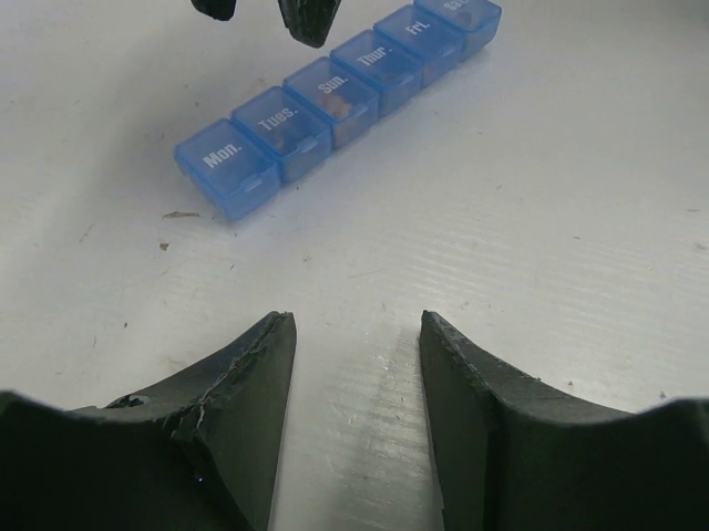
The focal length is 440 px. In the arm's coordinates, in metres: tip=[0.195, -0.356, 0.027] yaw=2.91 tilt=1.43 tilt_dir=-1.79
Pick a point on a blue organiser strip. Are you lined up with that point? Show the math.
Blue organiser strip: at (286, 129)
Spot straight below the gripper: (356, 333)
Offset right in the image ≈ -0.029 m
Offset up in the image ≈ 0.079 m
Image right, in the arm's axes = (cos(yaw), sin(yaw)) = (cos(2.91), sin(2.91)) = (-0.973, 0.230)
Image up, in the arm's axes = (-sin(yaw), cos(yaw)) = (-0.230, -0.973)
Move = offset right × image right + offset up × image up = -0.029 × (-0.973, 0.230) + 0.079 × (-0.230, -0.973) = (0.010, -0.084) m
New position = tip + move = (0.195, -0.356) + (0.010, -0.084) = (0.205, -0.440) m
Length of the move = √(0.010² + (-0.084)²) = 0.085 m
Lined up (within 0.02 m)? 0.085 ≥ 0.02, so no
